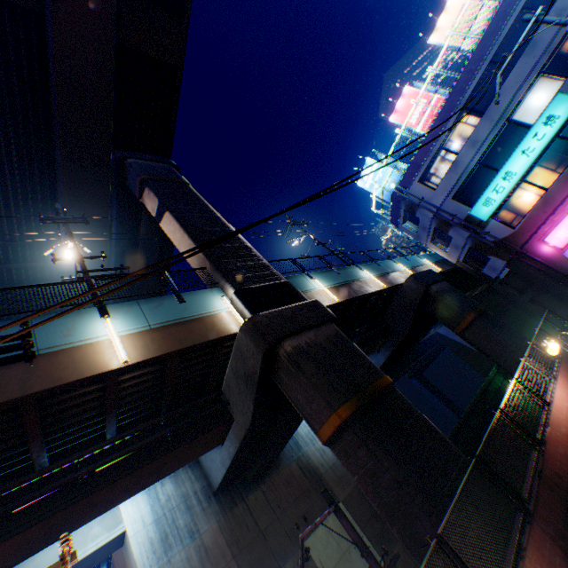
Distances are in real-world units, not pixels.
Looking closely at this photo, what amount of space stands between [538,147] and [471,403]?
24022 millimetres

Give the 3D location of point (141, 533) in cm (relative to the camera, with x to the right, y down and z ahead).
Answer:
(-590, 1034, 1176)

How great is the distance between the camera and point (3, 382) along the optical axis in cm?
655

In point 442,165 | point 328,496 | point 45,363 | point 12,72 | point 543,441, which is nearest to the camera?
point 328,496

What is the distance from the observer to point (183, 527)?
1236 cm

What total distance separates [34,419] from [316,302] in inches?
379

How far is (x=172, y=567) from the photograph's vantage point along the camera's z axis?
11.3 meters

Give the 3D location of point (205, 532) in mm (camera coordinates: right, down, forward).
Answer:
(-3457, 10918, 12500)

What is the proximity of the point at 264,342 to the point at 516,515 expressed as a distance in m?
7.10

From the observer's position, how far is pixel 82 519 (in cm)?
876

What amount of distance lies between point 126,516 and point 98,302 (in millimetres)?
9712

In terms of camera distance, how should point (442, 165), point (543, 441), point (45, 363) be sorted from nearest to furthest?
point (45, 363)
point (543, 441)
point (442, 165)

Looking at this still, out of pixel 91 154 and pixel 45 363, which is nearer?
pixel 45 363

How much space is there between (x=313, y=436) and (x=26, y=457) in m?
14.3

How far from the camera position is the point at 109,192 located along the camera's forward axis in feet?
61.4

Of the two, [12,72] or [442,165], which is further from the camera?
[442,165]

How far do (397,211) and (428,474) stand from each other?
874 inches

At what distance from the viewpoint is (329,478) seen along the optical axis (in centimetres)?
1619

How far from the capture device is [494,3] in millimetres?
19516

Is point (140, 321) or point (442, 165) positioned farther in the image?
point (442, 165)

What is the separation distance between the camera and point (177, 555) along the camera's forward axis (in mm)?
11633

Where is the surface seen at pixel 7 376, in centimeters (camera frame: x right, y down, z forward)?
(-650, 218, 668)

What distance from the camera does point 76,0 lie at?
13016 millimetres
